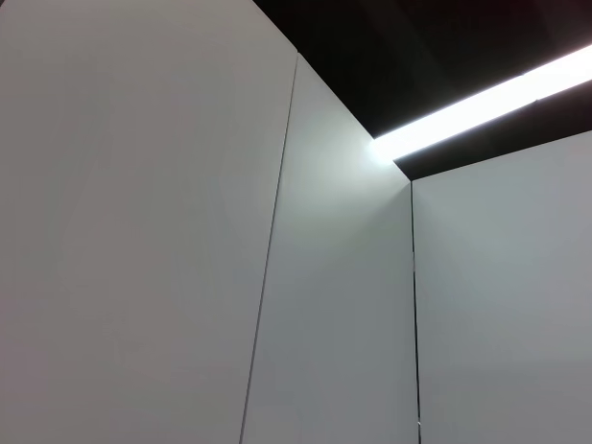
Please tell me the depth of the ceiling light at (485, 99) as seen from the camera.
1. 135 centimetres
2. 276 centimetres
2
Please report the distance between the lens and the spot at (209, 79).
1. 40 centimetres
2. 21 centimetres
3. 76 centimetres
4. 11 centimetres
3
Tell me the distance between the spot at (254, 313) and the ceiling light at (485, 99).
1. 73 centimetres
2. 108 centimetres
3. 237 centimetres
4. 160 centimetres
3
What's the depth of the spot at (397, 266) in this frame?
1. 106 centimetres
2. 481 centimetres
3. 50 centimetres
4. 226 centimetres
1
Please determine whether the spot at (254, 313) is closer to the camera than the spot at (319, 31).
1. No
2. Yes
2
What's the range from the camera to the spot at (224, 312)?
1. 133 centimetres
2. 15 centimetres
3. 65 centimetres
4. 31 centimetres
3
